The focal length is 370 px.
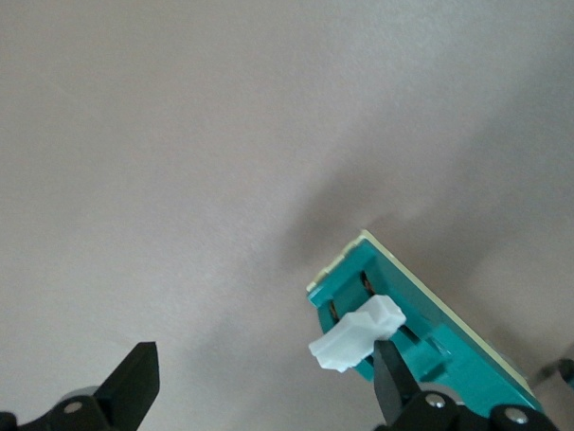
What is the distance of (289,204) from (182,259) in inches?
3.08

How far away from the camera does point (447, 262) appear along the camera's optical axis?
0.638ft

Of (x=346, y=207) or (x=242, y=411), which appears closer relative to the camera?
(x=346, y=207)

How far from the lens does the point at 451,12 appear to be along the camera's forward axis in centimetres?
17.2

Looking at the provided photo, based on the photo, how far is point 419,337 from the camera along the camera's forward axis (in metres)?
0.16

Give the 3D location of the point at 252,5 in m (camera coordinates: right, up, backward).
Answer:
(-0.018, 0.112, -0.193)

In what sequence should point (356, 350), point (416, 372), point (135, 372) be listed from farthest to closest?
1. point (416, 372)
2. point (356, 350)
3. point (135, 372)

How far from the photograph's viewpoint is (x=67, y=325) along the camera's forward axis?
0.26 meters

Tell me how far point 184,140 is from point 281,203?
0.07 meters

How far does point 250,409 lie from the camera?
241mm

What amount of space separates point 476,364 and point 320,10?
0.618 ft

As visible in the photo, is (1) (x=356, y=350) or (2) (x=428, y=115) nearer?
(1) (x=356, y=350)

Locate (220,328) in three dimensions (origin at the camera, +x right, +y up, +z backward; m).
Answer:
(-0.042, -0.072, -0.234)

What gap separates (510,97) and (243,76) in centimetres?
13.5

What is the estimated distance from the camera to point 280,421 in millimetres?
237

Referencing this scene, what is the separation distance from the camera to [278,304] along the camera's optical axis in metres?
0.22

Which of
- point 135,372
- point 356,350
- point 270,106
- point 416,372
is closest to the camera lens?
point 135,372

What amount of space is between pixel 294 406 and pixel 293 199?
0.13 m

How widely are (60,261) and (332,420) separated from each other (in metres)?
0.21

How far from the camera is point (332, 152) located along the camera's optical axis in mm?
197

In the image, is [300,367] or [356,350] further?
[300,367]

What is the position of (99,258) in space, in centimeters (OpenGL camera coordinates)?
(-12.5, -2.8, -24.5)

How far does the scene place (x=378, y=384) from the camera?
141 mm
